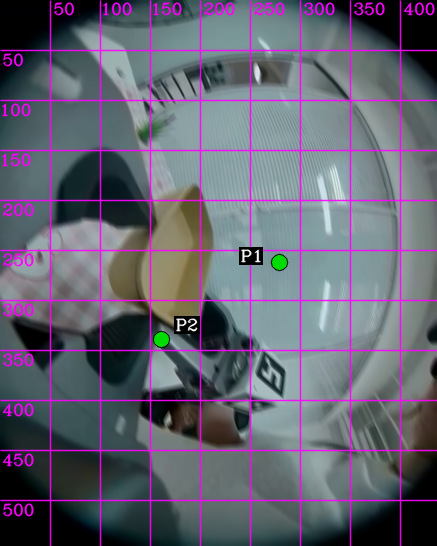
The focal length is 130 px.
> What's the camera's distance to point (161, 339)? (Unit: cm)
It's about 10.6 cm away.
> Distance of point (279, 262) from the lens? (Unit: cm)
Its depth is about 73.6 cm.
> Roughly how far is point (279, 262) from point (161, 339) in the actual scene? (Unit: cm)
~76.5 cm
